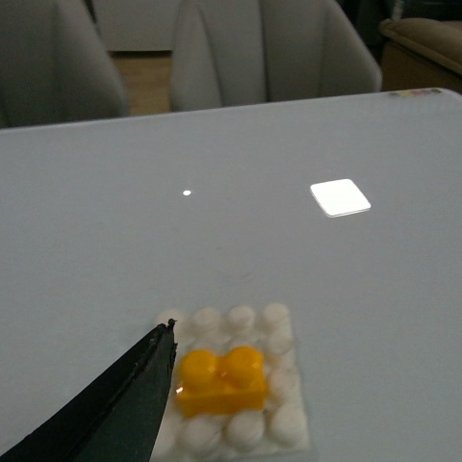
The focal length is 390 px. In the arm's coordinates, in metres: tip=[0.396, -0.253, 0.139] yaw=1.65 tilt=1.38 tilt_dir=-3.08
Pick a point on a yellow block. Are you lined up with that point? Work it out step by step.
Yellow block: pixel (221, 379)
Going straight down, the gripper lands: below the picture
Gap right in the picture ≈ -0.031 m
Gap up in the picture ≈ 0.068 m
Picture right, in the arm's axes = (cos(yaw), sin(yaw)) = (cos(1.65), sin(1.65)) = (-0.079, 0.997)
Picture up, in the arm's axes = (-sin(yaw), cos(yaw)) = (-0.997, -0.079)
Move = gap right * picture right + gap up * picture up = -0.031 * (-0.079, 0.997) + 0.068 * (-0.997, -0.079) = (-0.065, -0.036) m
New position = tip + move = (0.396, -0.253) + (-0.065, -0.036) = (0.331, -0.289) m
Distance to move = sqrt((-0.065)^2 + (-0.036)^2) = 0.074 m
Lined up (within 0.02 m)? 0.074 >= 0.02, so no
